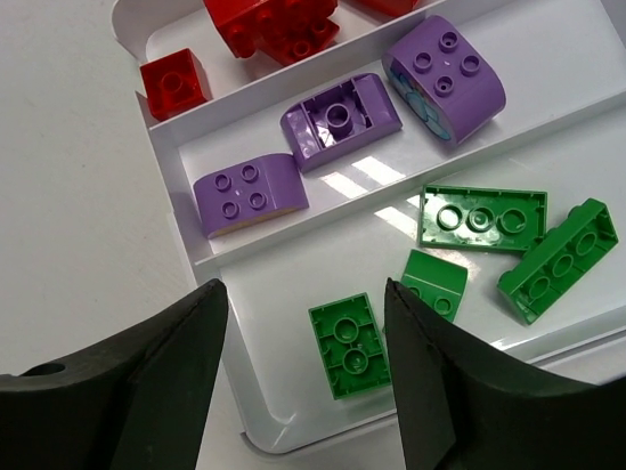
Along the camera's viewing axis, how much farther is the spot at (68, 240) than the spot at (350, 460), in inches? 1.7 inches
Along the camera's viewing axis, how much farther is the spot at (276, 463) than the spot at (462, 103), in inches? 1.4 inches
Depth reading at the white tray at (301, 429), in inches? 9.6 inches
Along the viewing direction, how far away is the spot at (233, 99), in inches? 9.9 inches
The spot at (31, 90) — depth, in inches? 12.0 inches
